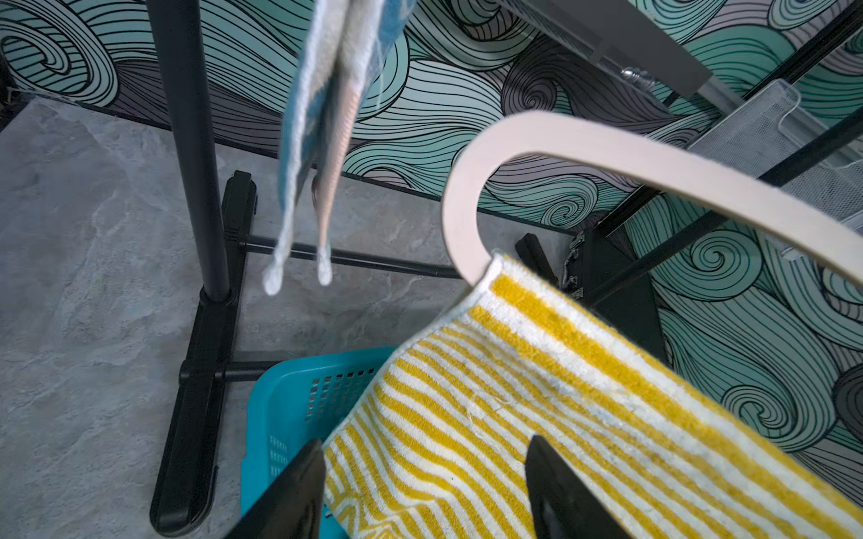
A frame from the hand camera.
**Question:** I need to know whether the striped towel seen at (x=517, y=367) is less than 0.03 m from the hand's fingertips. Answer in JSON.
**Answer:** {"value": false}

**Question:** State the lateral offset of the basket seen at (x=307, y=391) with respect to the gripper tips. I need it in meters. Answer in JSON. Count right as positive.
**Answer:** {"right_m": -0.108}

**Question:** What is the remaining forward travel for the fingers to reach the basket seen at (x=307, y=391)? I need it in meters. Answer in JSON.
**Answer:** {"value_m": 0.138}

